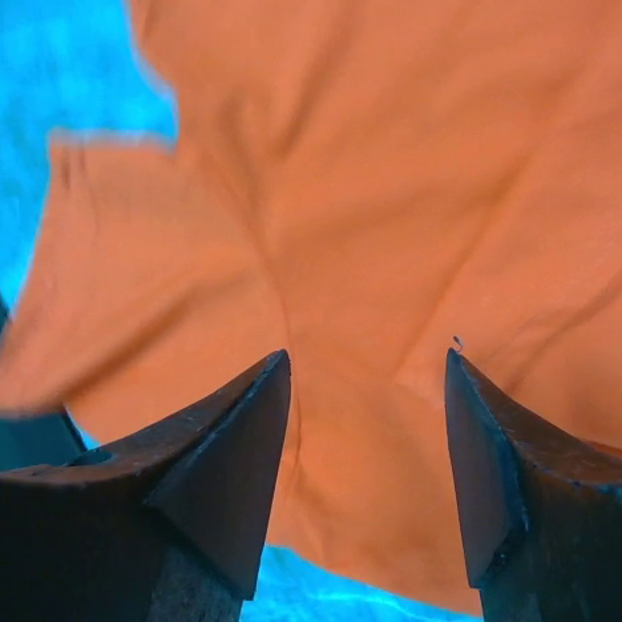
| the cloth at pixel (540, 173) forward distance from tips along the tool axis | 9 cm. |
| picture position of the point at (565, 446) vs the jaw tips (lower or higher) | Lower. |
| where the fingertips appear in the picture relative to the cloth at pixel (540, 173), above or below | Below. |
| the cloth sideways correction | 7 cm right. |
